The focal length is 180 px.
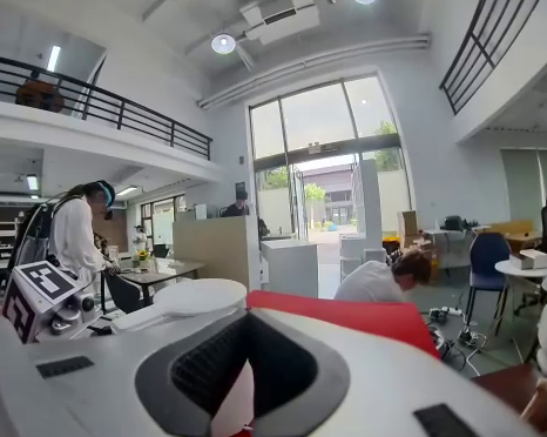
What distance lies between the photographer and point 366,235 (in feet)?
7.937

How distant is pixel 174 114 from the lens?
3.005 metres

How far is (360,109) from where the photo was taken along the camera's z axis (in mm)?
3204

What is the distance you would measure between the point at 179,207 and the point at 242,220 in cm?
378.4

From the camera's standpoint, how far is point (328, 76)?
318.1 centimetres

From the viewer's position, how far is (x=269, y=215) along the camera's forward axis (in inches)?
153.35

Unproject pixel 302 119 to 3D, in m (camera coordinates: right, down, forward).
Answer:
(0.674, -2.178, 3.610)

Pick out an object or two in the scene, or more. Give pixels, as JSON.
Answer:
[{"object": "kettle", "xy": [194, 297]}]

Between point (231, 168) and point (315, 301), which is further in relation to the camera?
point (231, 168)

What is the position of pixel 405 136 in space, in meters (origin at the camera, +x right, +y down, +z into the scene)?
(2.473, -1.472, 2.757)

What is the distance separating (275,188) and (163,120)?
2.723m

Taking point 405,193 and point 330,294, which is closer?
point 330,294

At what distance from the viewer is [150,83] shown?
95.23 inches

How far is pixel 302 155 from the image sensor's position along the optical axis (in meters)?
3.629

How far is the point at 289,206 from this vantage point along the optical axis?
3.760 meters

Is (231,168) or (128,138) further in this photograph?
(231,168)

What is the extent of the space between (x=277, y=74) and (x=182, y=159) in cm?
269.3

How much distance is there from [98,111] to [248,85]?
3.026 m
